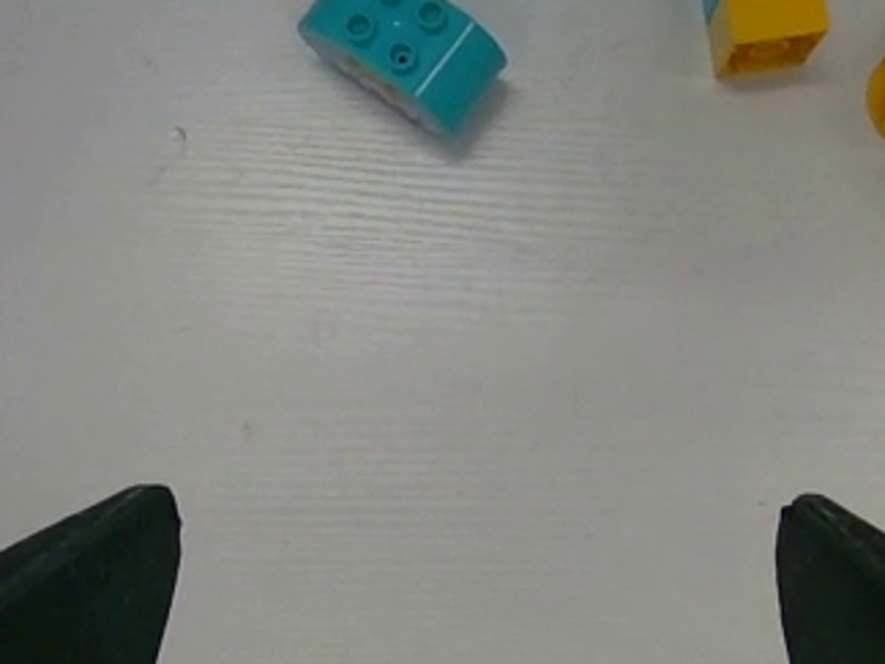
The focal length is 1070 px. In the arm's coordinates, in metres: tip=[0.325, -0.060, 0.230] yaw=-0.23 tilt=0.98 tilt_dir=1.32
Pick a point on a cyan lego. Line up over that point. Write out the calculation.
Cyan lego: pixel (383, 25)
Going straight down, the gripper lands at: (476, 503)
Offset right in the picture ≈ -0.030 m
Offset up in the picture ≈ 0.148 m
Picture right, in the arm's axes = (cos(yaw), sin(yaw)) = (cos(-0.23), sin(-0.23)) = (0.974, -0.228)
Picture up, in the arm's axes = (-sin(yaw), cos(yaw)) = (0.228, 0.974)
Move = offset right × picture right + offset up × picture up = -0.030 × (0.974, -0.228) + 0.148 × (0.228, 0.974) = (0.005, 0.151) m
Target = tip + move = (0.325, -0.060) + (0.005, 0.151) = (0.330, 0.091) m
Length of the move = √(0.005² + 0.151²) = 0.151 m
Already lined up (within 0.02 m)? 0.151 ≥ 0.02, so no
